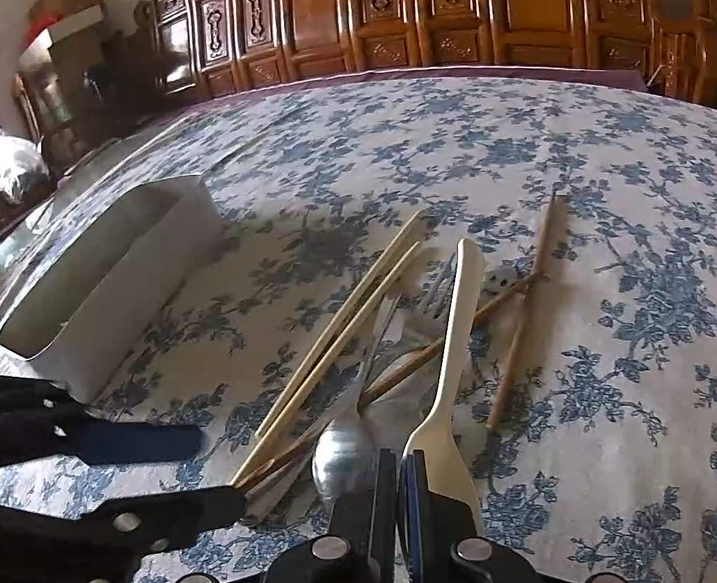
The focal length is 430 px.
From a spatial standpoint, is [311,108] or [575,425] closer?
[575,425]

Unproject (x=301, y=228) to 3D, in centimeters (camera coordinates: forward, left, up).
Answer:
(33.0, 4.4, 5.0)

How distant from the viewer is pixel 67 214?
603mm

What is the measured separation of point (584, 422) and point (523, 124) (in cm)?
35.0

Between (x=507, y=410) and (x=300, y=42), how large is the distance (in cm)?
147.1

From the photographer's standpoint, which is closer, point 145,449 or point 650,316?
point 145,449

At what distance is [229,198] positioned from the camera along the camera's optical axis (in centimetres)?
41.4

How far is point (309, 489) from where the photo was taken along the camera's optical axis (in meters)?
0.169

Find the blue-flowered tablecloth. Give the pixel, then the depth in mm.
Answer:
(715, 376), 155 mm

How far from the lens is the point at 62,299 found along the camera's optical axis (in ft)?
1.038

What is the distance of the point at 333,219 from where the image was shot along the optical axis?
32.9 centimetres

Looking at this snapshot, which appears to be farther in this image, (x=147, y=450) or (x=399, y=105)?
(x=399, y=105)

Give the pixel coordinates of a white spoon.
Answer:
[452,347]

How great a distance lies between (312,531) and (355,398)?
0.064 metres

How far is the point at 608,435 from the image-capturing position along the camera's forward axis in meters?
0.152

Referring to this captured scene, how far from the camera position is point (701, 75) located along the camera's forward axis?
0.450 m

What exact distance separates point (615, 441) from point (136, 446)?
199mm

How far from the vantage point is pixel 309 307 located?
0.842 feet

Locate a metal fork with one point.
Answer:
(437,299)

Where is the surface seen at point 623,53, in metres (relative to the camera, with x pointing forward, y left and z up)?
(0.871, -0.679, 0.684)
